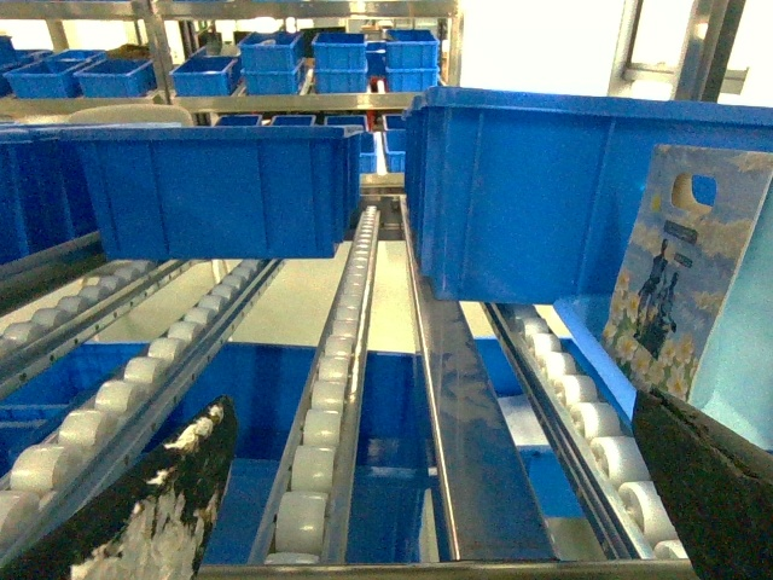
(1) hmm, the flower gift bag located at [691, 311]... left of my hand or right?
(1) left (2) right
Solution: 2
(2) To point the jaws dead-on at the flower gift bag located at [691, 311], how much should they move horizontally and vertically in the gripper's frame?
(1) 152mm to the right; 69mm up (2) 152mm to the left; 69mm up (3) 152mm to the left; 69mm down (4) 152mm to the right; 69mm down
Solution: 4
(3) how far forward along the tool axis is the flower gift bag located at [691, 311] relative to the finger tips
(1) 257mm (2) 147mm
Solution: 2
